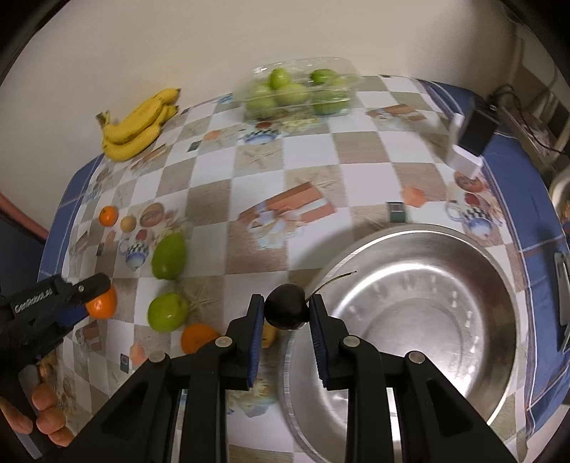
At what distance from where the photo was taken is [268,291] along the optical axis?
20.3cm

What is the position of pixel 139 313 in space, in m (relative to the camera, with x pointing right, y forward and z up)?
(-0.181, 0.221, -0.086)

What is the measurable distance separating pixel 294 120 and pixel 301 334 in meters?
0.286

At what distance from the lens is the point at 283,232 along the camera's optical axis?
222 millimetres

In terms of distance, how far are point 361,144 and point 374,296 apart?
7.52 inches

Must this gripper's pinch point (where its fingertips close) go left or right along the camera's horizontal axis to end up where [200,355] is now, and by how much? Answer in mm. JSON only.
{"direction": "left", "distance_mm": 32}

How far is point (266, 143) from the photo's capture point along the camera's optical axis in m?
0.277

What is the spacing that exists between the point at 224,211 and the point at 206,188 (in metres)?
0.051

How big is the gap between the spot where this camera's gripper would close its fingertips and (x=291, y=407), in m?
0.087

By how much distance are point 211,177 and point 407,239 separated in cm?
24.5

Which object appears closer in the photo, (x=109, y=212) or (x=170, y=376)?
(x=170, y=376)

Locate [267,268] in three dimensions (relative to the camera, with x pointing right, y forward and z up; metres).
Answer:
(-0.017, 0.212, -0.022)

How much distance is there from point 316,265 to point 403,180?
0.473 ft

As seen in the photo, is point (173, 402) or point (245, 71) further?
point (245, 71)

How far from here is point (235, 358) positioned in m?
0.073

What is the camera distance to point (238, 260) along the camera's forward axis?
221mm

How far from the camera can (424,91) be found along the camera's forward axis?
0.906 ft

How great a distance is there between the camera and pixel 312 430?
128 millimetres

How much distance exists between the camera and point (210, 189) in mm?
265

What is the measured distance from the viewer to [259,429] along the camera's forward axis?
15.1 cm

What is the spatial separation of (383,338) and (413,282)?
0.194 ft

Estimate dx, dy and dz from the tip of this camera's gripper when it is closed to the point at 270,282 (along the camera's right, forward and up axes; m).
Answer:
(-0.014, 0.077, 0.001)

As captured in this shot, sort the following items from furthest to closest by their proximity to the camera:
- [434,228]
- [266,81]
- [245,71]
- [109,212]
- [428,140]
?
[245,71], [266,81], [109,212], [428,140], [434,228]

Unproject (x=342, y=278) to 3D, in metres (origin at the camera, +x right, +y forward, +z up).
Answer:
(0.048, 0.174, -0.028)

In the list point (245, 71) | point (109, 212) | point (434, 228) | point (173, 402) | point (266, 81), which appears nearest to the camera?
point (173, 402)

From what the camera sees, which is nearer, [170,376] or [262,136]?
[170,376]

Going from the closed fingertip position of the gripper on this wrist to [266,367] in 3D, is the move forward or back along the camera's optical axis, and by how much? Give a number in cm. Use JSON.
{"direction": "forward", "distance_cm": 4.6}
